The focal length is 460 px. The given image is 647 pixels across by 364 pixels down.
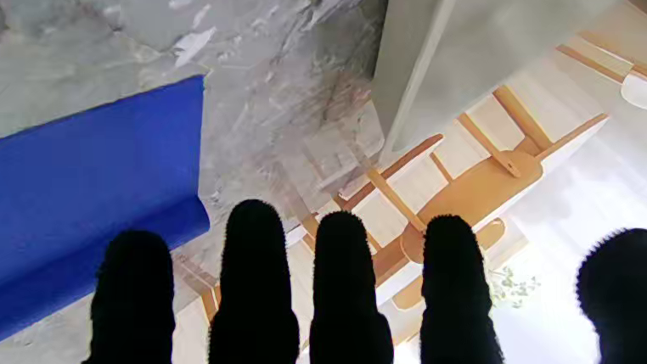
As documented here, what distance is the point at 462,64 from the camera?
0.306 metres

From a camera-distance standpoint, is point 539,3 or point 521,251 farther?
point 521,251

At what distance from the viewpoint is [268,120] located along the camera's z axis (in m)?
0.241

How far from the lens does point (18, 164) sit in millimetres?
149

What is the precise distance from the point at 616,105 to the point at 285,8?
18.37 inches

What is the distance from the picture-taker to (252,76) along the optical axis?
196 millimetres

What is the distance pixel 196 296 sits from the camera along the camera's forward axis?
20.42 inches

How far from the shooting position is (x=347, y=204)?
551 millimetres

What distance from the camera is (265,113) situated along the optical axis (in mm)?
233

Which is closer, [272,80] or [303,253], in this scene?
[272,80]

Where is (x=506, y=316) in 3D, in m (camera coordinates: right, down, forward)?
(0.187, 0.137, 0.450)

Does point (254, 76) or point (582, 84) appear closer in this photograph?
point (254, 76)

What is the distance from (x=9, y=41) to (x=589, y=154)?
51.3cm

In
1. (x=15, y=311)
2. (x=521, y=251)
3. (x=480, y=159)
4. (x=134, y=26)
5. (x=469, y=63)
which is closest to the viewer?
(x=134, y=26)

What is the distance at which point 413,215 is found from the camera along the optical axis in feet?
1.707

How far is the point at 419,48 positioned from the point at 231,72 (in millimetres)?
72

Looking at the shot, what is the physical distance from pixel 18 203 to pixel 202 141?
7.6 centimetres

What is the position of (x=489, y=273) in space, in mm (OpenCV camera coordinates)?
(175, 96, 468)

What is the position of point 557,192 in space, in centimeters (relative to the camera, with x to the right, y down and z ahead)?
(25.1, 1.1, 47.5)

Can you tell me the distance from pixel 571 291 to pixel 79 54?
46.2 centimetres

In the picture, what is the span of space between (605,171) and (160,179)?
45.4 centimetres

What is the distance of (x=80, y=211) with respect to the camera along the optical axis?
18.6cm

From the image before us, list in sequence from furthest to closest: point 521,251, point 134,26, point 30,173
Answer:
point 521,251 → point 30,173 → point 134,26
